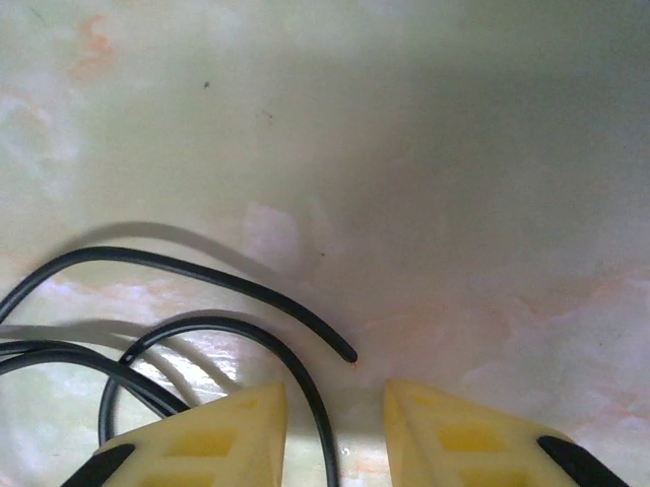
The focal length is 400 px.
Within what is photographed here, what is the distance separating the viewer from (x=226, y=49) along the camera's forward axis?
8.3 centimetres

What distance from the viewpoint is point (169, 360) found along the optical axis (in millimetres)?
99

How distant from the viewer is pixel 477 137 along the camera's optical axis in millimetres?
81

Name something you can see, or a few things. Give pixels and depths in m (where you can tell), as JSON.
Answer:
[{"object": "table", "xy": [406, 152], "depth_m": 0.083}, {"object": "black cable", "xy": [234, 330]}]

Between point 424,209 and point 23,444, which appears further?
point 23,444

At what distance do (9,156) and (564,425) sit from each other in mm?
145

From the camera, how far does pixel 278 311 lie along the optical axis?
93mm

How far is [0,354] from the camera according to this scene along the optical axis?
10.2 cm

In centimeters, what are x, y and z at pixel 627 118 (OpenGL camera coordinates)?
(5.9, 2.5, -7.8)

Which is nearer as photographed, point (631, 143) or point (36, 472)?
point (631, 143)

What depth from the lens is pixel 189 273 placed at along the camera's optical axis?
0.304 ft

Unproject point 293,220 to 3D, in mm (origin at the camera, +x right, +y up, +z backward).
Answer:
(-8, 5, -88)

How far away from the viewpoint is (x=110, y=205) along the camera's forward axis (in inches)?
3.63

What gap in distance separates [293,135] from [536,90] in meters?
0.050

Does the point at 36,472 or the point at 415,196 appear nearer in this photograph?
the point at 415,196

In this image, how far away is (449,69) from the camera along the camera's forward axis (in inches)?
3.12

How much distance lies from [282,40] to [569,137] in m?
0.062
